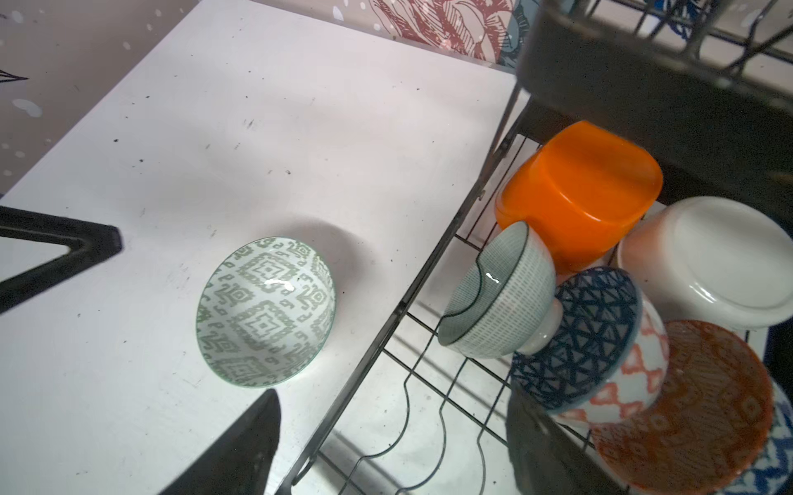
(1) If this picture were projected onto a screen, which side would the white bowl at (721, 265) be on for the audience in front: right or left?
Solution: right
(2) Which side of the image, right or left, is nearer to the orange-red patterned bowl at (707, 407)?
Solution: right
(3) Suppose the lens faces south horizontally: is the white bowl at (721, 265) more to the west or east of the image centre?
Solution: west
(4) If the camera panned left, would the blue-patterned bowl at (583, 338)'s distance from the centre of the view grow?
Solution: yes
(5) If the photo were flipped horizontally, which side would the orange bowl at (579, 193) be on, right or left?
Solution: left
